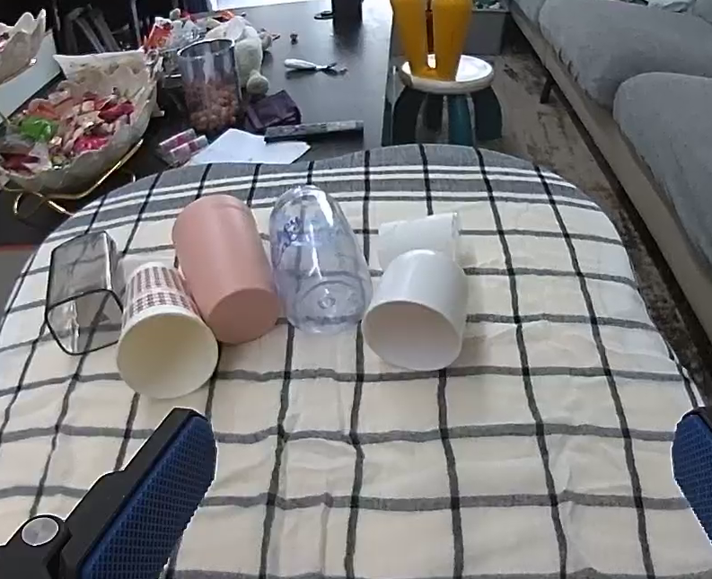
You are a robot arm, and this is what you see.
i need the depth for the spot at (560,514)
[1] 20.4 centimeters
[2] 29.0 centimeters
[3] 14.3 centimeters
2
I need to know which is nearer the camera, the spot at (474,143) or the spot at (588,200).
[1] the spot at (588,200)
[2] the spot at (474,143)
1
quick q: the spot at (136,90) farther from cam than the spot at (102,526)?
[1] No
[2] Yes
2
The spot at (665,228) and the spot at (538,32): which is further from the camera?
[1] the spot at (665,228)
[2] the spot at (538,32)
2
how far between the spot at (102,526) and the spot at (538,32)
[1] 1227.3 centimeters
[2] 200.5 centimeters
[3] 670.9 centimeters
[4] 366.7 centimeters
2
How far is the spot at (588,200) away from the spot at (665,228)?
[1] 53.7 centimeters
[2] 30.9 centimeters
1
